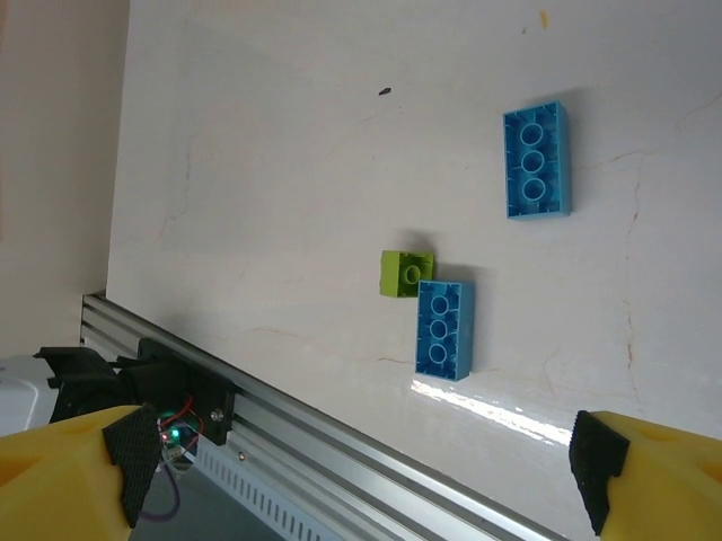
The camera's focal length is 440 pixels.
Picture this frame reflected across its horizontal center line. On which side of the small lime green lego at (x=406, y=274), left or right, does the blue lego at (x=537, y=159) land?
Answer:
right
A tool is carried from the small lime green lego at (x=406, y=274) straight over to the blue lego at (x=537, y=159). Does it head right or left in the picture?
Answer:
right
